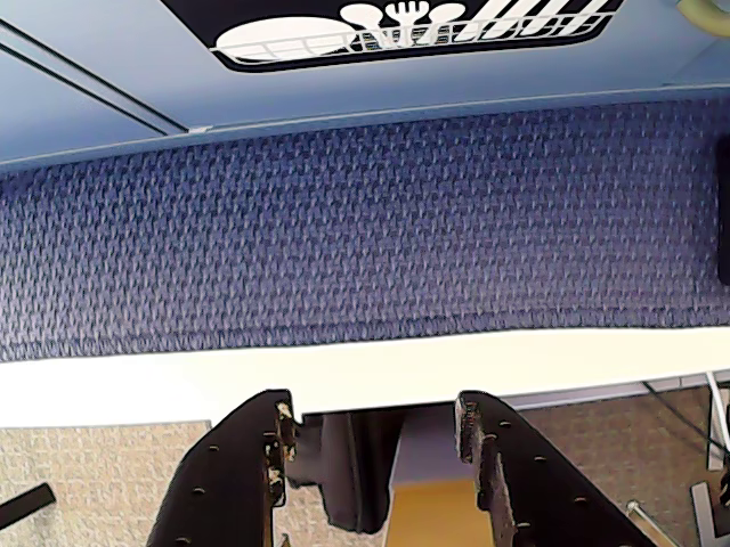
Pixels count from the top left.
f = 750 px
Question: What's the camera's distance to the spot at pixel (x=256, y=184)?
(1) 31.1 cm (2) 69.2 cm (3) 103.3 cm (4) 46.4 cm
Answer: 1

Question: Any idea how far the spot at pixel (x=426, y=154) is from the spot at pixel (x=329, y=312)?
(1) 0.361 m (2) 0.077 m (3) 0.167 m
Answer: 2

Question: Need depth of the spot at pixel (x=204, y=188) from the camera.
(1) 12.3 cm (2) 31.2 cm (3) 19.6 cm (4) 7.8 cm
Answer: 2

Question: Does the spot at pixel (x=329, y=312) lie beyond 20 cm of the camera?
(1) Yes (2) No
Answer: 1

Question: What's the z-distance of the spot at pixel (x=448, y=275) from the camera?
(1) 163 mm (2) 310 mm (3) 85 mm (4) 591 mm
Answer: 2

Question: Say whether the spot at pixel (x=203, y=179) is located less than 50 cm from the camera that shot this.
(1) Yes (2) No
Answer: 1

